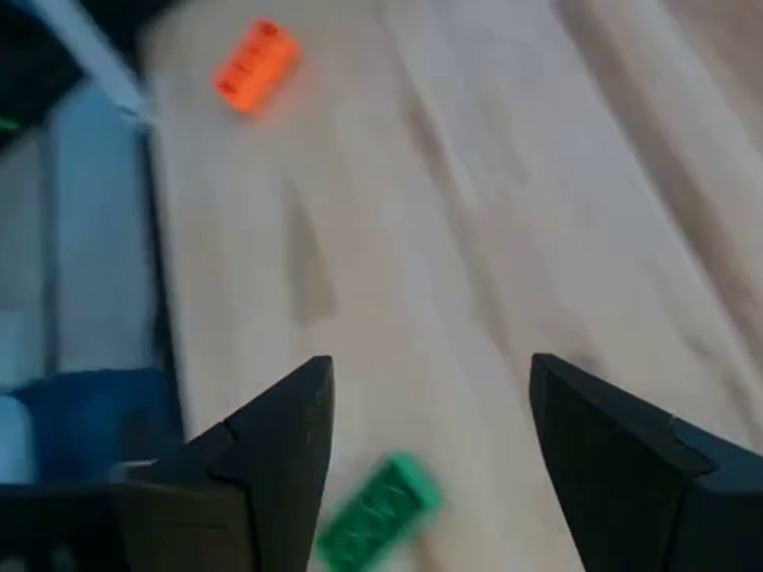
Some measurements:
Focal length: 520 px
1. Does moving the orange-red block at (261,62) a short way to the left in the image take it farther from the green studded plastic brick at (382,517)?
Yes
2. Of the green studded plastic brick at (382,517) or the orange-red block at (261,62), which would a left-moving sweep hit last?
The orange-red block
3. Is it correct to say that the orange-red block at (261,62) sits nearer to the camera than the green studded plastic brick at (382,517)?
No
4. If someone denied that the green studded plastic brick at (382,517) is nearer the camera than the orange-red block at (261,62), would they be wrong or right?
Wrong
